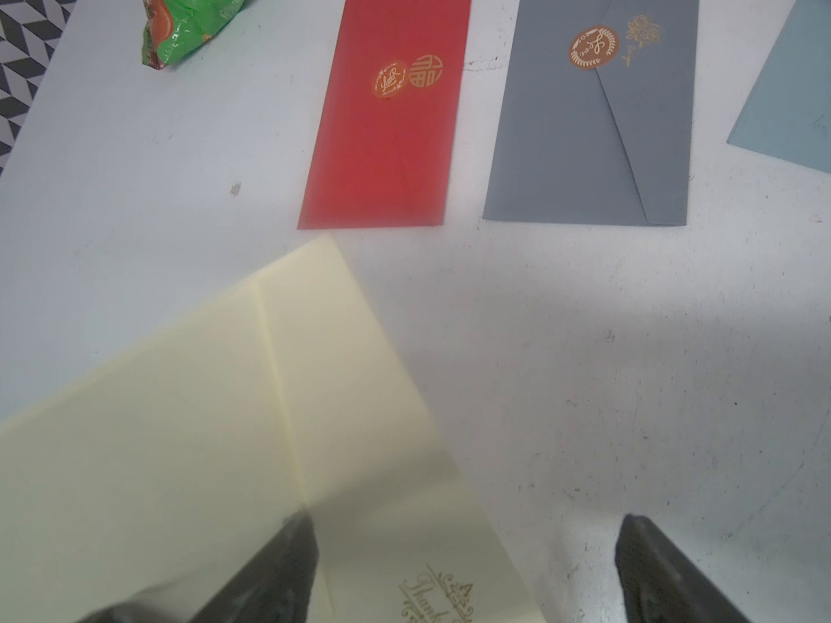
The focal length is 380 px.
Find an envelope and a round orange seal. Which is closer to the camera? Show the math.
Envelope: pixel (593, 137), depth ≈ 22.5 cm
Round orange seal: pixel (390, 80), depth ≈ 28.5 cm
Comparison: 22.5 < 28.5
Closer: envelope
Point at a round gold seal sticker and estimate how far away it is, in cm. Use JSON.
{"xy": [593, 49], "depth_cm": 23.9}
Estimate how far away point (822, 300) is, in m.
0.17
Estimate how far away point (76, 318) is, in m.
0.32
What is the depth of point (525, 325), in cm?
21.0
